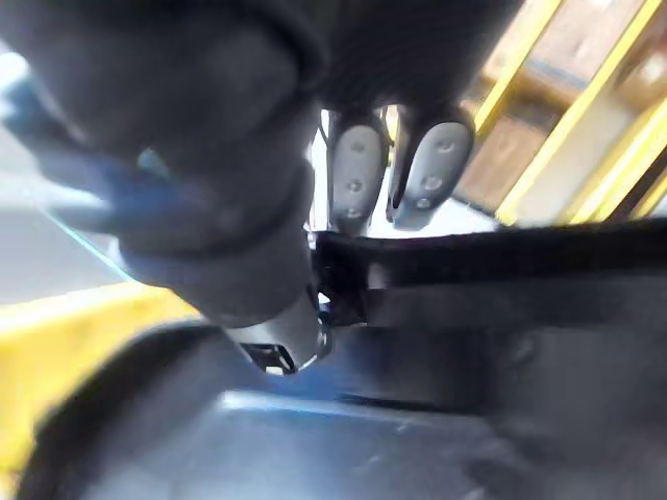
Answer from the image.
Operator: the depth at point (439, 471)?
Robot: 17.0 cm
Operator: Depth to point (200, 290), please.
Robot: 7.0 cm
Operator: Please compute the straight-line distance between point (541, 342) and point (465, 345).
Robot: 3.4 cm
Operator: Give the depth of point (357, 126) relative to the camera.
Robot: 9.1 cm
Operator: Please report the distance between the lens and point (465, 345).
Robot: 16.8 cm
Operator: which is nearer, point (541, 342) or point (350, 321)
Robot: point (350, 321)
